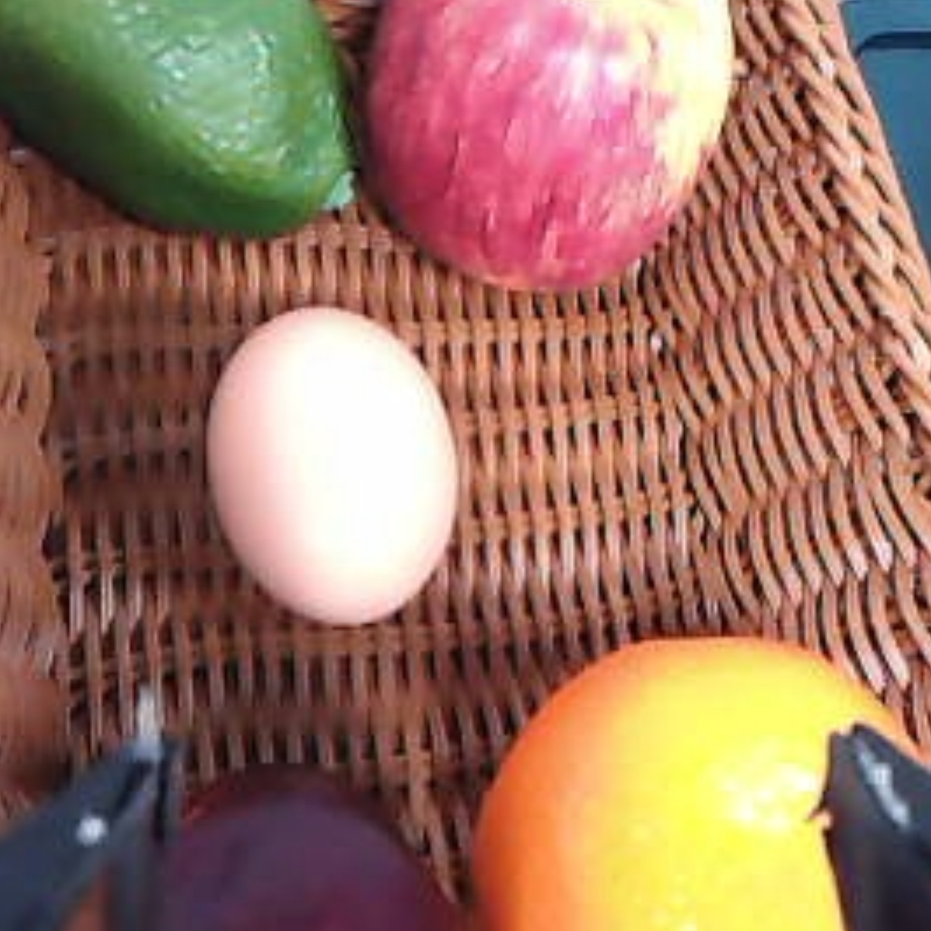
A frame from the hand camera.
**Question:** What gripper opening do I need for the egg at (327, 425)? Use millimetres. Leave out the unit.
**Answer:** 44

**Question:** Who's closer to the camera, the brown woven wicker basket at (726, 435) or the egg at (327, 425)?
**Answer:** egg

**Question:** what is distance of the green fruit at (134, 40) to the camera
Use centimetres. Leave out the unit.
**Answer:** 28.5

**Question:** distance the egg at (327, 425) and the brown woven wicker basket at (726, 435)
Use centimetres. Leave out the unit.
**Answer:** 9.3

